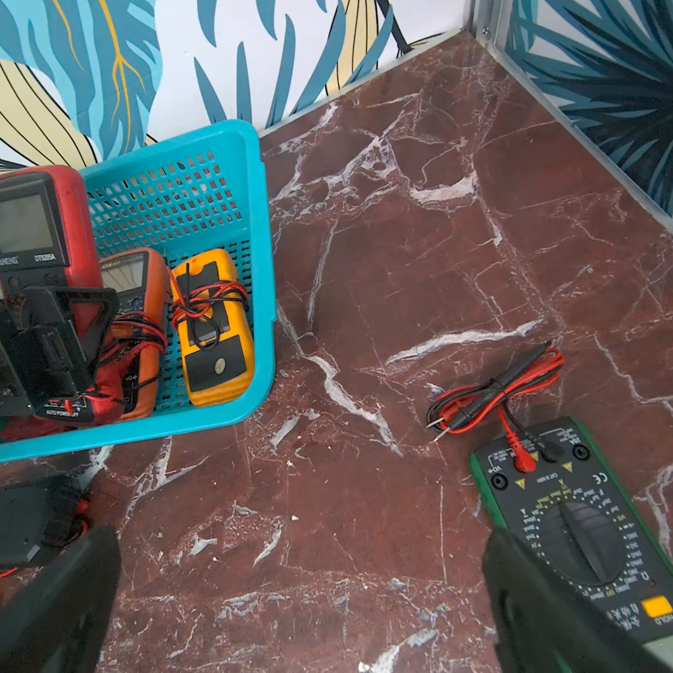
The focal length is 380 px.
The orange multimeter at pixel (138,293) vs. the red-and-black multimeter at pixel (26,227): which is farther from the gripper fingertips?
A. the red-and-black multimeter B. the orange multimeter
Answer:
B
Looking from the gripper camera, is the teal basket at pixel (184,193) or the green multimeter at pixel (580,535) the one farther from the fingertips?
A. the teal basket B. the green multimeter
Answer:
A
